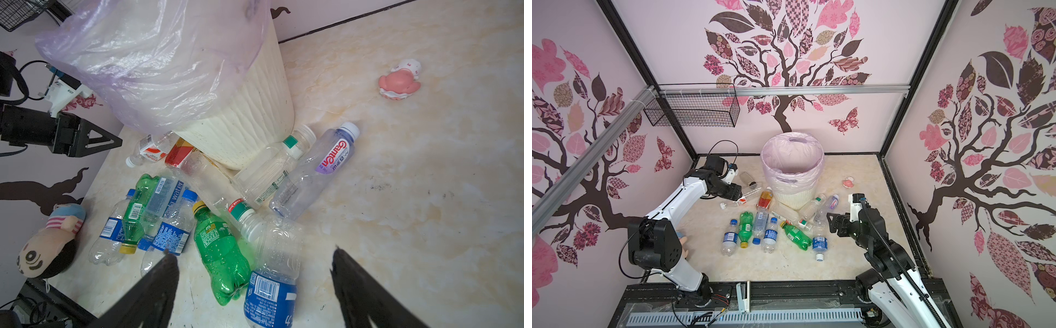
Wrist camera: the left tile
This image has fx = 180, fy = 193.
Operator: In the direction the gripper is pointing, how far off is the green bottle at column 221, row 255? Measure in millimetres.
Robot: 126 millimetres
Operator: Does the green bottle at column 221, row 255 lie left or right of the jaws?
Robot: left
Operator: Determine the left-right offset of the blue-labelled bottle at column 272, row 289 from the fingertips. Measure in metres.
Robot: right 0.020 metres
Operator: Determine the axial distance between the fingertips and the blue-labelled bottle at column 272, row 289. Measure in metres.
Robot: 0.073 metres
